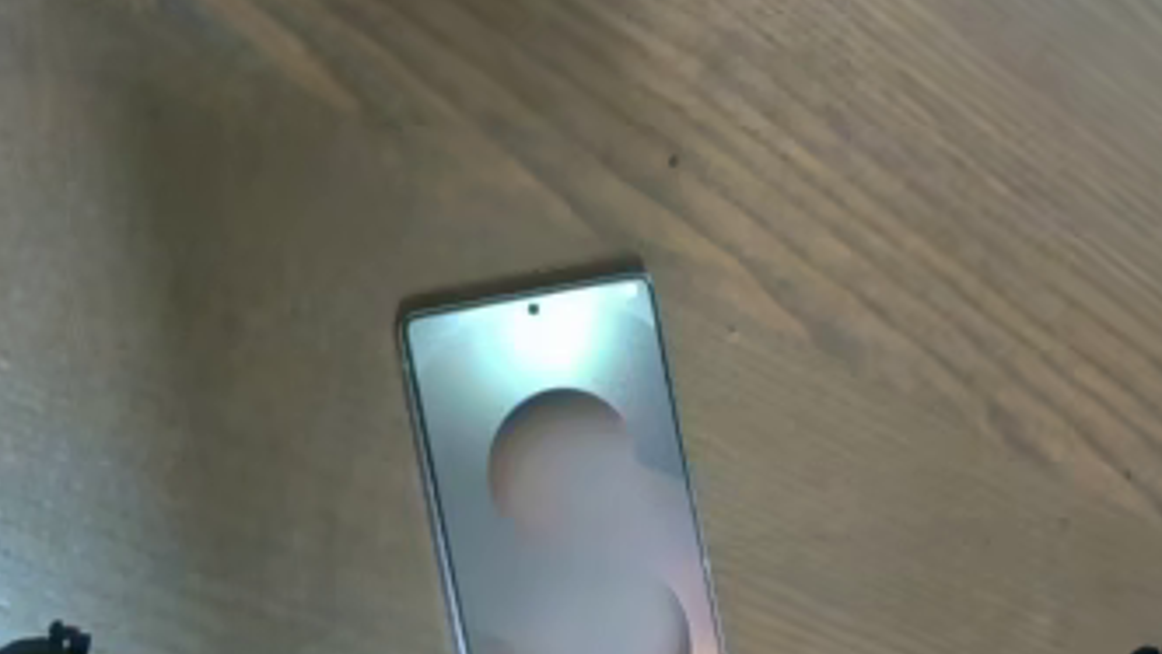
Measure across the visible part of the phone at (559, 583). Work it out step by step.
Physical size ≈ 7.8 cm
Opposite edges: (447, 604), (705, 558)
Size in the image = √((705 − 447)² + (604 − 558)²) = 262 px
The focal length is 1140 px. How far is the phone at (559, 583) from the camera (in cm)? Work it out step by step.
Depth = focal length × physical size ÷ size in the image = 1140 × 7.8 ÷ 262 = 33.9 cm
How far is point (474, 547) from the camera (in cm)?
31.1
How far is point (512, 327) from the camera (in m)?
0.320
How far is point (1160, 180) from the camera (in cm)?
46.4
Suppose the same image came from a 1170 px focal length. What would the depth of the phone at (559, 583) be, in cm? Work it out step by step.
Depth = focal length × physical size ÷ size in the image = 1170 × 7.8 ÷ 262 = 34.8 cm
